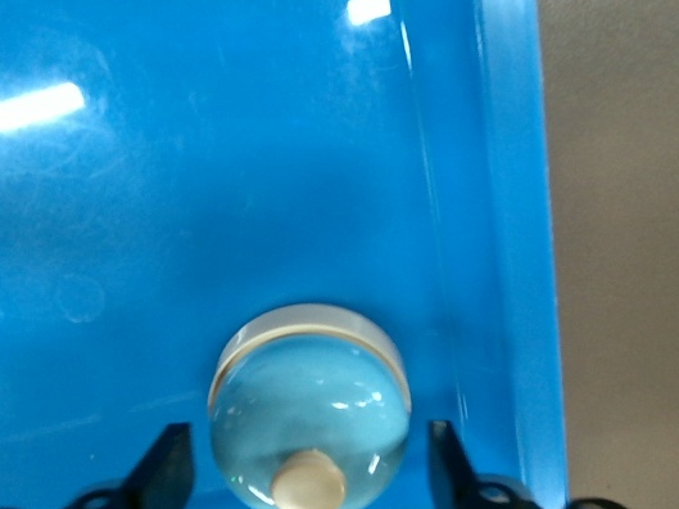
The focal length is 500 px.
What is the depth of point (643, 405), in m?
0.181
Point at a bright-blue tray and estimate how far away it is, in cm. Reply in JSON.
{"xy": [493, 205], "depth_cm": 12.4}
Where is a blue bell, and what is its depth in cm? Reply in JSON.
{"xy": [309, 410], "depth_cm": 13.1}
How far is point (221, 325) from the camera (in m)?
0.161
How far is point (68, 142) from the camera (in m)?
0.142
